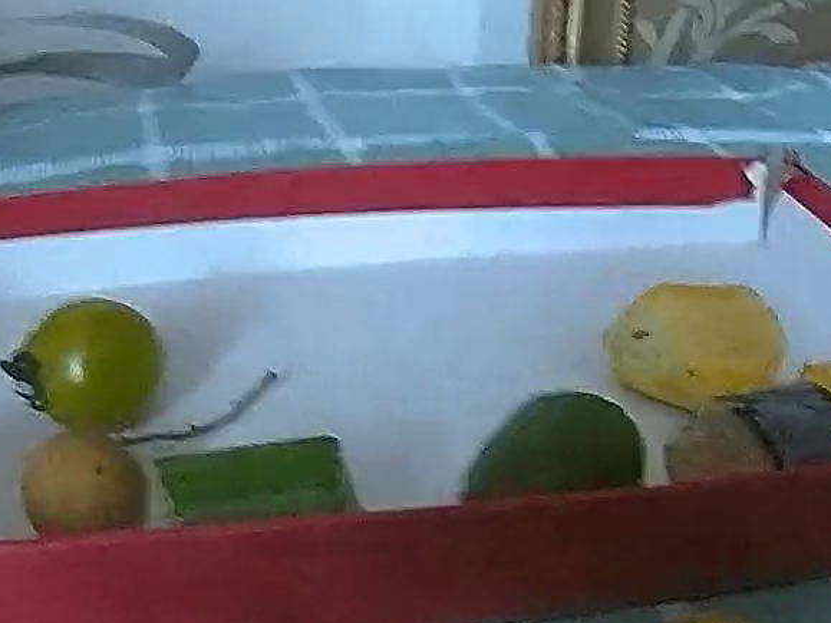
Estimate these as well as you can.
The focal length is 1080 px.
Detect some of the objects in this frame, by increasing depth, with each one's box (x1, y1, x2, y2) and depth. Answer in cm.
green rectangular block: [155, 435, 357, 525], 19.8 cm
yellow fruit: [20, 431, 149, 537], 20.5 cm
green avocado: [464, 392, 646, 501], 21.9 cm
green tomato: [0, 297, 162, 432], 24.3 cm
yellow fruit: [604, 283, 785, 409], 27.9 cm

